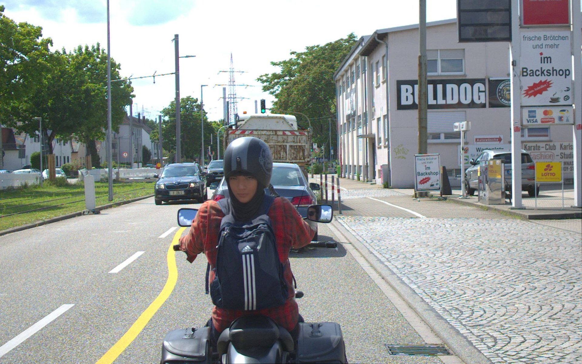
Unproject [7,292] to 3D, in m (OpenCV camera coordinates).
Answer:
(-3.37, 1.36, 12.44)

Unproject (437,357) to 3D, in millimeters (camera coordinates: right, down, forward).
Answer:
(1190, 1420, 8312)

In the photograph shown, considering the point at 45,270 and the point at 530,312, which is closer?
the point at 530,312

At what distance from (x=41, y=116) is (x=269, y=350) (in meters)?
71.4

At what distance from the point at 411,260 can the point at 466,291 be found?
3440 millimetres

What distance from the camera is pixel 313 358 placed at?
4487 millimetres

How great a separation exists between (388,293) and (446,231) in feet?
29.3

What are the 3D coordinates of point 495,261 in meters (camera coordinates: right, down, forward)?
(2.93, 1.17, 14.76)

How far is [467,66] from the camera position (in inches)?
1956

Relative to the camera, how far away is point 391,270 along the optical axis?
1433cm

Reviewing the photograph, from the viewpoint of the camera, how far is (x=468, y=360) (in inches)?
316

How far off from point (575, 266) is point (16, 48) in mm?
49123

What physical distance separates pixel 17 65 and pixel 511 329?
52.0 m

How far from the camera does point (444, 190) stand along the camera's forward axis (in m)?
34.3

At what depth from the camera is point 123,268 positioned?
1456cm

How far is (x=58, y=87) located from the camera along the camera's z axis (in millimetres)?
72029

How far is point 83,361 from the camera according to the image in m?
8.09

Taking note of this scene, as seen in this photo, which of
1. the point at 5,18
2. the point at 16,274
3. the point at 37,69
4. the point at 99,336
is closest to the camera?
the point at 99,336

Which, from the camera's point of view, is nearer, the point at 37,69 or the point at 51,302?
the point at 51,302

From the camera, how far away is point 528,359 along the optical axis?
25.7ft

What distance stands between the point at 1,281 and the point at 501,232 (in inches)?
392

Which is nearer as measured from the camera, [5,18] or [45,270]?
[45,270]

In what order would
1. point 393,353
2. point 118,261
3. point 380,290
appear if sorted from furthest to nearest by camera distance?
point 118,261 > point 380,290 > point 393,353
